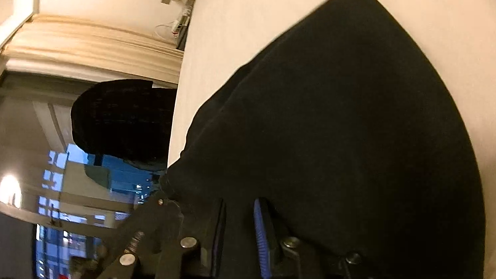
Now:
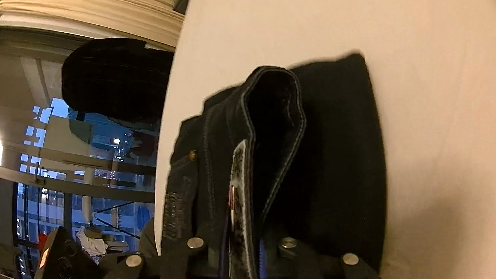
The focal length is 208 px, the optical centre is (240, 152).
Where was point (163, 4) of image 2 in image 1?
[166, 44]
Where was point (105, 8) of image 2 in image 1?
[109, 52]
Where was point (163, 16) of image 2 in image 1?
[166, 55]
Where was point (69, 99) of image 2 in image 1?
[80, 141]
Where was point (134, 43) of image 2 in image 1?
[142, 83]
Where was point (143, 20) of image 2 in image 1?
[148, 61]
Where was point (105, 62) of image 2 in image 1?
[113, 104]
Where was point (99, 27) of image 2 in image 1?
[105, 71]
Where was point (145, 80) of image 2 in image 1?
[156, 119]
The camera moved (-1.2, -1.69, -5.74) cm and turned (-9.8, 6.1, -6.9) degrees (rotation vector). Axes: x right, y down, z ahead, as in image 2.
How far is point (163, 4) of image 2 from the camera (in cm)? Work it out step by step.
In image 1: (166, 44)
Lens distortion: too large to triangulate
Depth ≈ 147.5 cm
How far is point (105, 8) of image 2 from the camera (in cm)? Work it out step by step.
In image 1: (109, 52)
Lens distortion: too large to triangulate
Depth ≈ 115.8 cm
